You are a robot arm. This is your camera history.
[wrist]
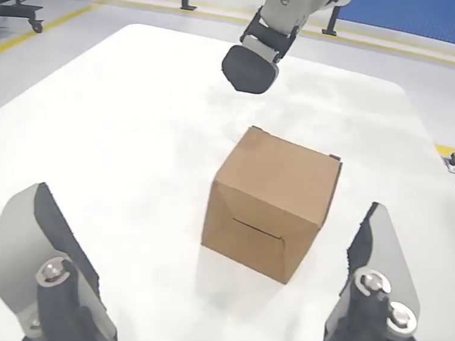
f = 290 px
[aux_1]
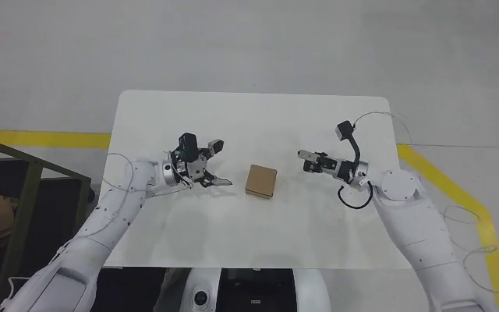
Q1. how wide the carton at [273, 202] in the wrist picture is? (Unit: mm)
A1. 79 mm

